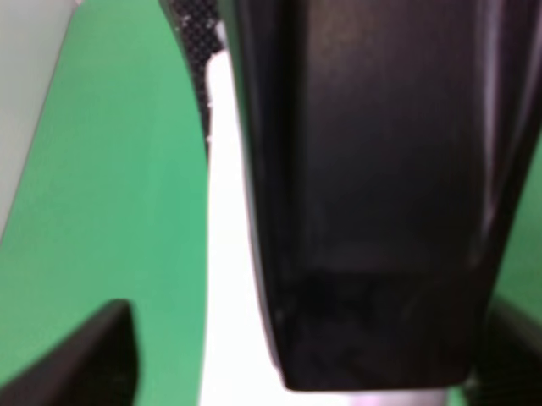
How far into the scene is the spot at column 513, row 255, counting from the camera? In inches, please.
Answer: approx. 10.3 in
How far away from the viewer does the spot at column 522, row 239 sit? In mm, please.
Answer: approx. 264 mm
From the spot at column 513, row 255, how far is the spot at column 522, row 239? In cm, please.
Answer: approx. 0.9 cm
